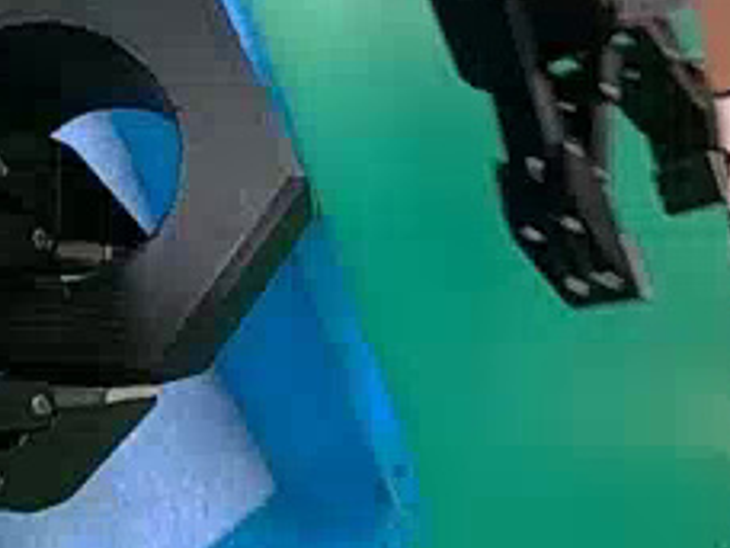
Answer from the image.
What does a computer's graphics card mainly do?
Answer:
It processes and renders the images shown on the screen.
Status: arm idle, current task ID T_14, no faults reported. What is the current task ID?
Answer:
T_14
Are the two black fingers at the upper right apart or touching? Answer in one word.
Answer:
Apart
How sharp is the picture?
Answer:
The picture is rather blurry and low in detail.
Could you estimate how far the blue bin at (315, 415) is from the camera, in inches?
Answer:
about 12.6 inches
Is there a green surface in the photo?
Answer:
Yes, there is.
